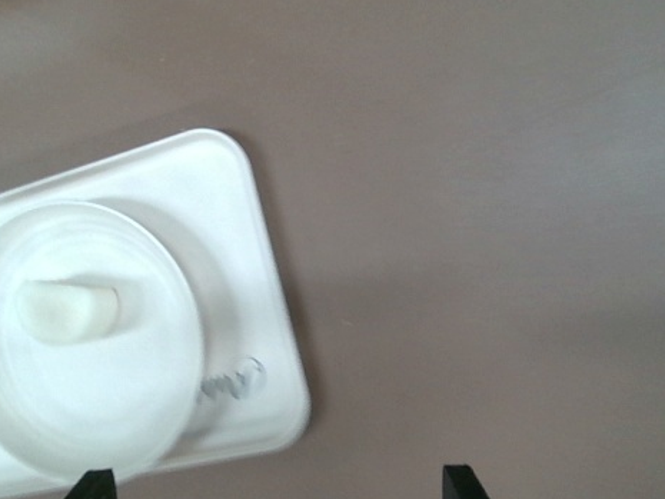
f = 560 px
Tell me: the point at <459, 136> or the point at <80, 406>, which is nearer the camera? point at <459, 136>
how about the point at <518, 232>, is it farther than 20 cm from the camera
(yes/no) Yes.
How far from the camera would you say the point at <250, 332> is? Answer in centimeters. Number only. 36.7
